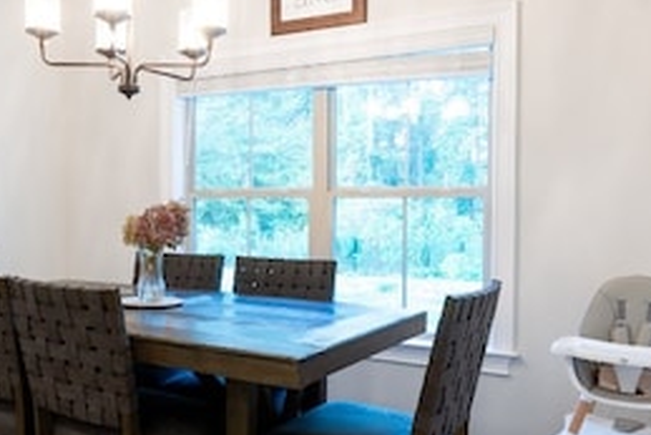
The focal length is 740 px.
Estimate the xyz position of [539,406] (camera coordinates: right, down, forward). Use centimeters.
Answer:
(89, 82, 338)

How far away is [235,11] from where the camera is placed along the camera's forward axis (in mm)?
4022

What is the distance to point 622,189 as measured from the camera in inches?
127

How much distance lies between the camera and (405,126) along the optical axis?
3.75 metres

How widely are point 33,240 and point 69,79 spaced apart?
1.06 m

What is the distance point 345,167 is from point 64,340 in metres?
2.16

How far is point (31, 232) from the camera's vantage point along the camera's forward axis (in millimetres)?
4351

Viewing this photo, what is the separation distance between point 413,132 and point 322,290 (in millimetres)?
1045

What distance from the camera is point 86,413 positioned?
6.59ft

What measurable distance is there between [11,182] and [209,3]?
2331 mm

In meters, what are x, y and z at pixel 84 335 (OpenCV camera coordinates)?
(-0.67, 0.32, 1.95)

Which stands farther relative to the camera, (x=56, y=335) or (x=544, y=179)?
(x=544, y=179)

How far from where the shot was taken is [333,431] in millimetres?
2134

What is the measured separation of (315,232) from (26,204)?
1.81 meters

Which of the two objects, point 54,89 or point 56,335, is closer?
point 56,335

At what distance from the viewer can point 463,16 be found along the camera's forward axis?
349cm

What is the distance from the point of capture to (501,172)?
3.43 metres

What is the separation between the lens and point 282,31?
3.89m

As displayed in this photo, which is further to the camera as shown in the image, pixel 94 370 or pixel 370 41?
pixel 370 41

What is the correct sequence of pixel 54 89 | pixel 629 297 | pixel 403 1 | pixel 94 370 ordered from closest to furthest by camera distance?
pixel 94 370, pixel 629 297, pixel 403 1, pixel 54 89

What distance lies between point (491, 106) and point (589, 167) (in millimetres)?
491

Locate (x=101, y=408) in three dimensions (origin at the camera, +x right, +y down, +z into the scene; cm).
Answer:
(-63, 53, 198)

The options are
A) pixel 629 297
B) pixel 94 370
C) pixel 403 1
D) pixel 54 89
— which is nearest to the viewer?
pixel 94 370
